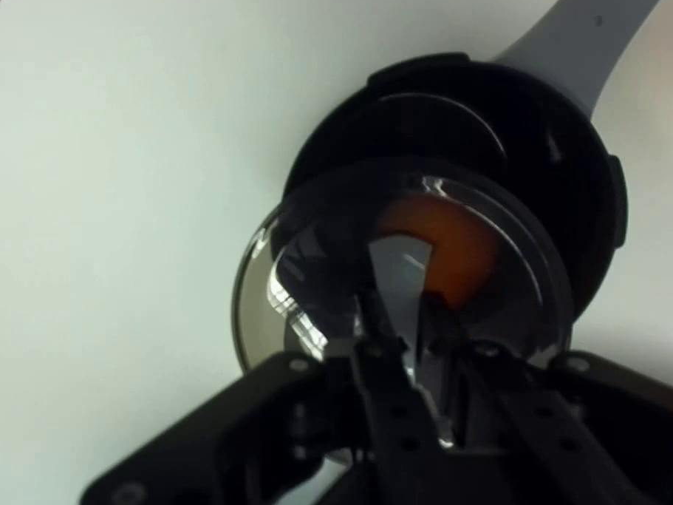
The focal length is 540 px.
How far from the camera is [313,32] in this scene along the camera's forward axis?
0.246 m

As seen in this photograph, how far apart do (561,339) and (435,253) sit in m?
0.051

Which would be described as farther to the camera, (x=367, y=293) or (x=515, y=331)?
(x=515, y=331)

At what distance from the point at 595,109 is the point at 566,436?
20.6cm

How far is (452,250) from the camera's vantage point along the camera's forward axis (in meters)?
0.181

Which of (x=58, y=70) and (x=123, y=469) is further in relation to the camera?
(x=58, y=70)

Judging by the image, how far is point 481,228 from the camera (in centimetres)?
17.8

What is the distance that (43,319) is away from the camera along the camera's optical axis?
286mm

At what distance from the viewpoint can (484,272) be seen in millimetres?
182

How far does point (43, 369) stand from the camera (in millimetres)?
295

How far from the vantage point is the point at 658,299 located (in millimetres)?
286

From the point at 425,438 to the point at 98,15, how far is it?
0.239m

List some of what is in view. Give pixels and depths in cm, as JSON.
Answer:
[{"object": "black lid", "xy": [487, 265], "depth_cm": 18.2}]

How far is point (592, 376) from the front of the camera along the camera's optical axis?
11.9 cm

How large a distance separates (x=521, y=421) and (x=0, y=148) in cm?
26.8

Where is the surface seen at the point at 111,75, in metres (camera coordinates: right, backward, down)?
(-0.106, -0.249, -0.083)

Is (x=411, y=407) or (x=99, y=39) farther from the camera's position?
(x=99, y=39)

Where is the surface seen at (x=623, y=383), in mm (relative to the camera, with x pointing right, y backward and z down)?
(59, -117, 27)
